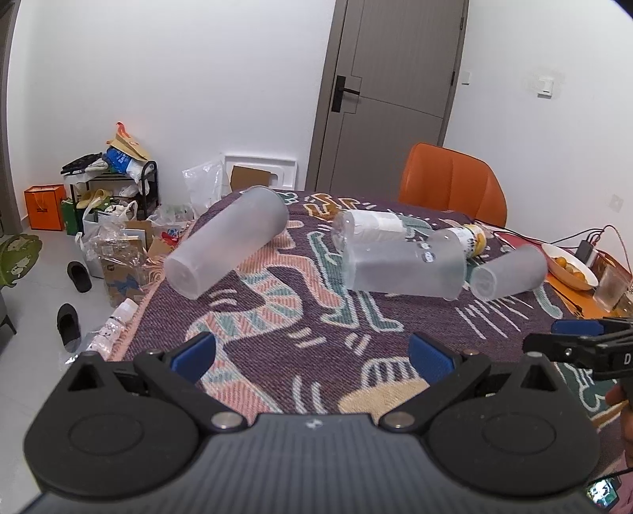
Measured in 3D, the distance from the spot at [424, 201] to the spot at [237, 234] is 0.747 m.
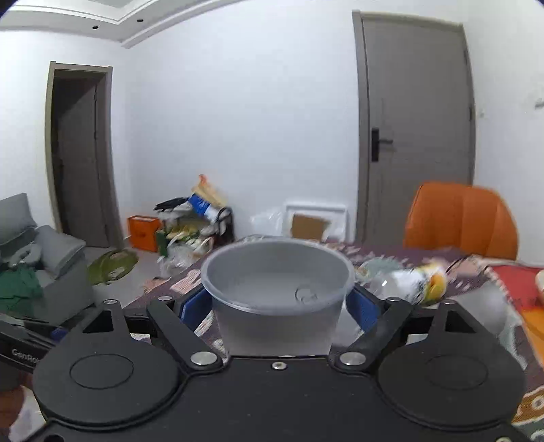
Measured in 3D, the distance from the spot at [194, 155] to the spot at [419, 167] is 1.793 m.
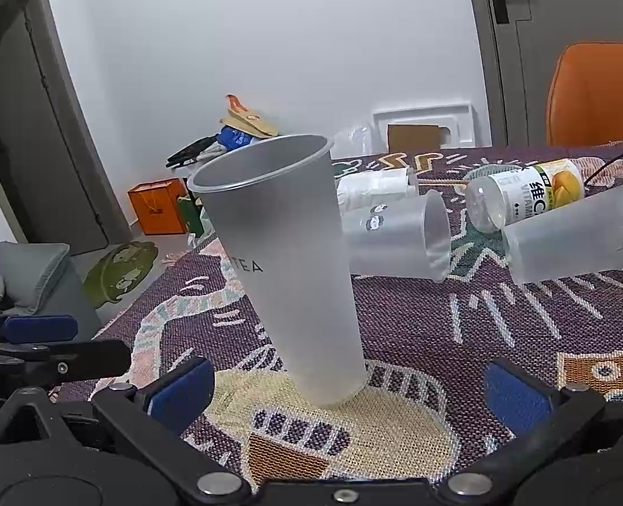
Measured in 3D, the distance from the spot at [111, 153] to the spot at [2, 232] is 0.946 m.
